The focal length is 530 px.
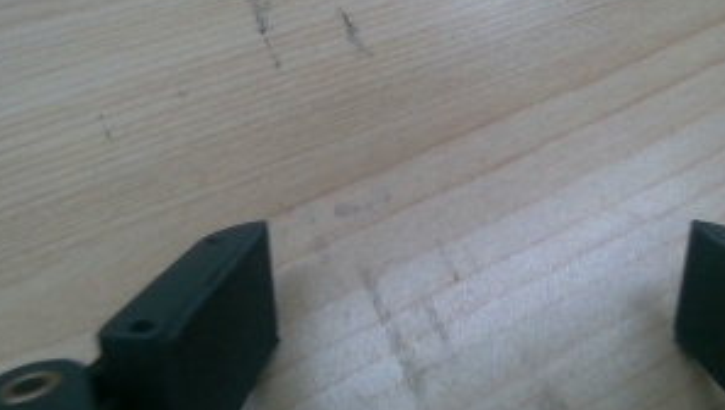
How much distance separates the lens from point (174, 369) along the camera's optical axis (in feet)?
0.21

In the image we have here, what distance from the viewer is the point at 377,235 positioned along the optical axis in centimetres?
11.6

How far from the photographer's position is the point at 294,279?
4.45 inches

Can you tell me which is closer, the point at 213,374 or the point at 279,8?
the point at 213,374

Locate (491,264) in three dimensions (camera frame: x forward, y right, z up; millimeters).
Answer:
(110, 28, -13)

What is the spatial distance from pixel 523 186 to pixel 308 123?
0.05 meters

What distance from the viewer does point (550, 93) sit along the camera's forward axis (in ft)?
0.42

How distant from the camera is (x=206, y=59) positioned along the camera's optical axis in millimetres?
142

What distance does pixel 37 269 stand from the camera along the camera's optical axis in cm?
12.0

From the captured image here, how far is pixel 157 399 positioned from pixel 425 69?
9.8 cm

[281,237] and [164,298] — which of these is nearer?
[164,298]

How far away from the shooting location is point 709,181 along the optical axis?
113 millimetres

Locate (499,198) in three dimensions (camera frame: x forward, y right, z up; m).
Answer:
(0.116, 0.031, 0.001)

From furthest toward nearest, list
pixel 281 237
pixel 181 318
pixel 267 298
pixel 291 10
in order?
pixel 291 10, pixel 281 237, pixel 267 298, pixel 181 318

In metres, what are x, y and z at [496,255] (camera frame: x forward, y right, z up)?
(0.111, 0.029, -0.011)

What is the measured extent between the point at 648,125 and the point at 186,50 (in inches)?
4.62

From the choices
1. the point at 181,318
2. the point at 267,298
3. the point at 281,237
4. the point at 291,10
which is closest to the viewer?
the point at 181,318

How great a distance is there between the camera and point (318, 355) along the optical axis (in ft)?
0.35

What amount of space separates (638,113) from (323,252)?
8.2cm

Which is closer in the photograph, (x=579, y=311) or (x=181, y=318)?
(x=181, y=318)

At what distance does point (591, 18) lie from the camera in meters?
0.14

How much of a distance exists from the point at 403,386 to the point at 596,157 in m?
0.07

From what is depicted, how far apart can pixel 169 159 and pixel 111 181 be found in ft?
0.04
